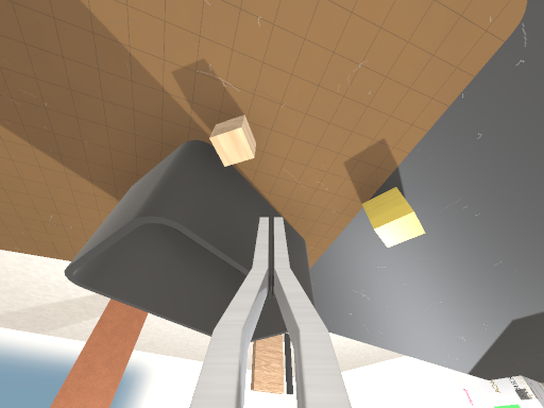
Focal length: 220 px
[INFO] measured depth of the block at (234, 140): 140 mm.
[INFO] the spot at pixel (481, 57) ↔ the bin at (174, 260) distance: 272 mm.
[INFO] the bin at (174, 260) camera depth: 209 mm.
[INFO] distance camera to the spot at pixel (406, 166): 180 mm.
